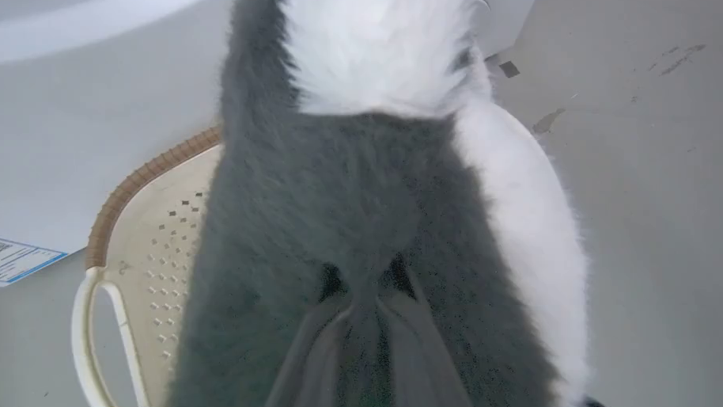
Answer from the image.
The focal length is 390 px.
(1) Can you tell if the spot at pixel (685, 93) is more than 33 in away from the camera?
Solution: no
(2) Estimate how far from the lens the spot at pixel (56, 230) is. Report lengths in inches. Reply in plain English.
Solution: The camera is separated from the spot at pixel (56, 230) by 13.6 in.
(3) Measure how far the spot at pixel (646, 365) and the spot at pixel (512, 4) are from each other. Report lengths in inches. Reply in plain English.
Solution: The real-world distance between the spot at pixel (646, 365) and the spot at pixel (512, 4) is approximately 14.4 in.
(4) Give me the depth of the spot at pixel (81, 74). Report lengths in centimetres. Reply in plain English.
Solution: The depth of the spot at pixel (81, 74) is 22.7 cm.
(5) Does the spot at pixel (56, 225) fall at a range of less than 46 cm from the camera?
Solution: yes
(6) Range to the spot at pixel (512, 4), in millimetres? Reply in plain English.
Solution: Looking through the camera, the spot at pixel (512, 4) is about 360 mm away.
